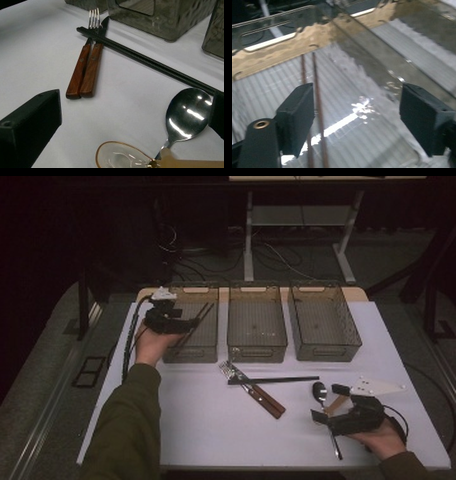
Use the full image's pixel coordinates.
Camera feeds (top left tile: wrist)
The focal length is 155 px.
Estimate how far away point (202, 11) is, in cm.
23.6
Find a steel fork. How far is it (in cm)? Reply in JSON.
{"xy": [84, 65], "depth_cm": 20.5}
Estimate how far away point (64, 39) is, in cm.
28.1
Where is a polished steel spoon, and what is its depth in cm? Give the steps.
Location: (184, 115)
Opposite edges: (183, 141), (192, 88)
Span in pixels = √((192 - 183)² + (141 - 88)²) = 54 px
True span ≈ 4.8 cm
Depth = focal length × true span / span in pixels = 155 × 4.8 / 54 = 13.8 cm
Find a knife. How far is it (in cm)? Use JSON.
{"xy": [93, 69], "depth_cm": 19.6}
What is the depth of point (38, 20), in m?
0.36
